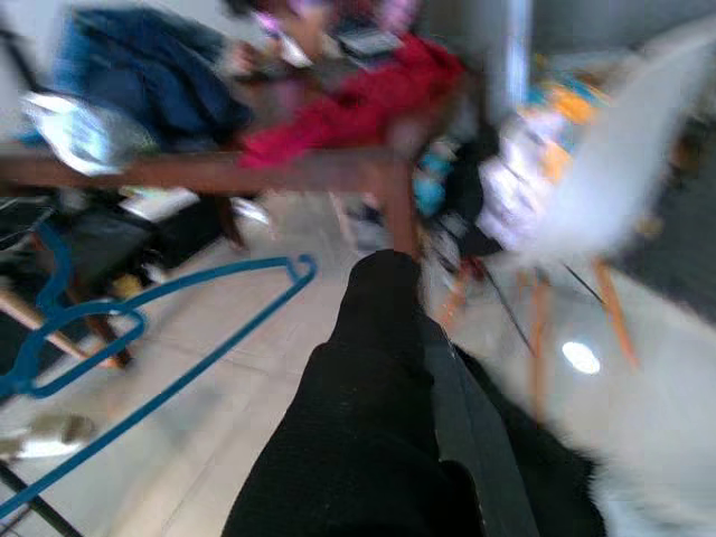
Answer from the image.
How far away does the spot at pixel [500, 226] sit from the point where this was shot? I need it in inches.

26.9

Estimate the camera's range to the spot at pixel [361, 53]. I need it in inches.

37.5

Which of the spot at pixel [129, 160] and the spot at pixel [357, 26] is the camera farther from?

spot at pixel [357, 26]

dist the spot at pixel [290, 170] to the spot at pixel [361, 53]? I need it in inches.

18.5

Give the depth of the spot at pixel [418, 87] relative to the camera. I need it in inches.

29.9

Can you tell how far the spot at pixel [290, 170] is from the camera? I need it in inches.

24.2

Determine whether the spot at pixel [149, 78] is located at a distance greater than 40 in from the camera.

No.

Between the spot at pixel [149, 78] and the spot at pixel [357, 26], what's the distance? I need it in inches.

37.2

